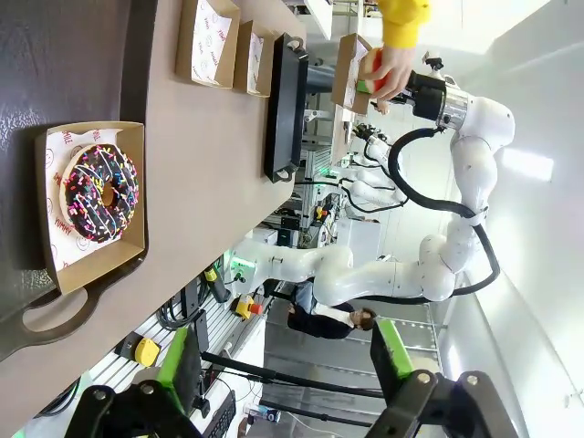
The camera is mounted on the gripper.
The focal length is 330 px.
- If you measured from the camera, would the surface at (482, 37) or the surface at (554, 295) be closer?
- the surface at (554, 295)
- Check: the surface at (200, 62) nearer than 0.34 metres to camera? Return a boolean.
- false
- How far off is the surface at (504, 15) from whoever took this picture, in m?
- 2.72 metres
